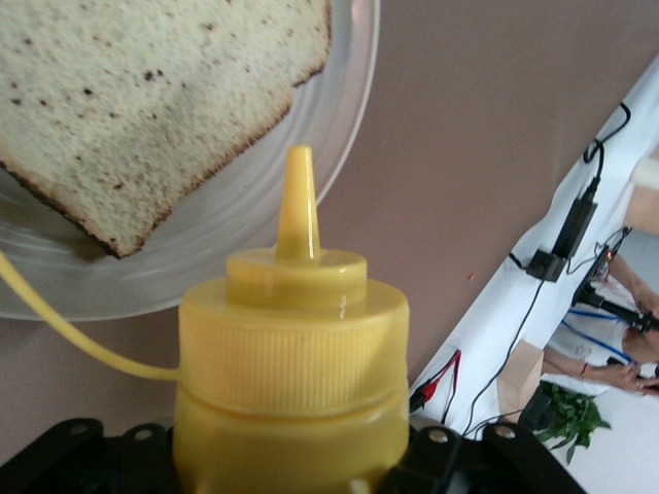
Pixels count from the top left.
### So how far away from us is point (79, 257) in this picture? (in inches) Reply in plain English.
In camera coordinates, point (79, 257) has a depth of 5.7 inches.

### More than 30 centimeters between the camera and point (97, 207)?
No.

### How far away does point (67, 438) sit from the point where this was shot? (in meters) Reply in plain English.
The estimated depth of point (67, 438) from the camera is 0.096 meters.

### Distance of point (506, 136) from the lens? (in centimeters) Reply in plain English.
Along the camera's viewing axis, point (506, 136) is 38.1 centimeters out.

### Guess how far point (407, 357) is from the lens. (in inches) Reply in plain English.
Along the camera's viewing axis, point (407, 357) is 17.0 inches out.

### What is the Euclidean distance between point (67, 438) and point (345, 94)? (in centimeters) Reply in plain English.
Measured in 3D, the distance from point (67, 438) to point (345, 94) is 16.8 centimeters.

